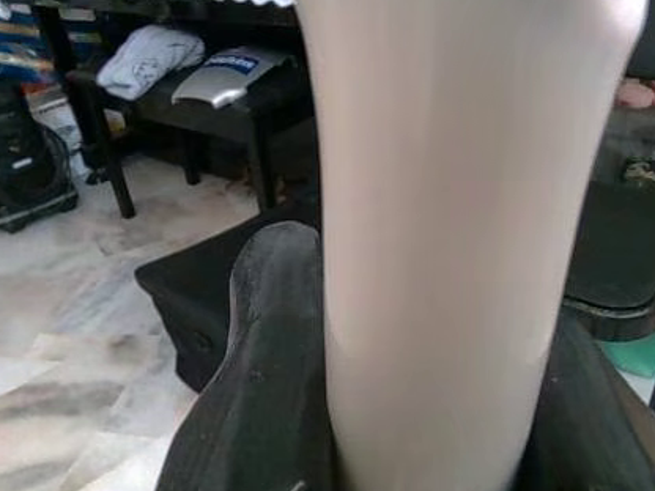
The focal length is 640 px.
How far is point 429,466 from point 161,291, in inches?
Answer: 43.2 inches
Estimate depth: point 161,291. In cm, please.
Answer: 111.6 centimetres
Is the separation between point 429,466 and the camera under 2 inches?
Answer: No
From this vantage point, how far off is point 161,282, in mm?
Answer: 1139 millimetres
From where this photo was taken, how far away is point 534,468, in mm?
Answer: 60 millimetres
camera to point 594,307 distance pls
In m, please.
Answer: 0.734 metres
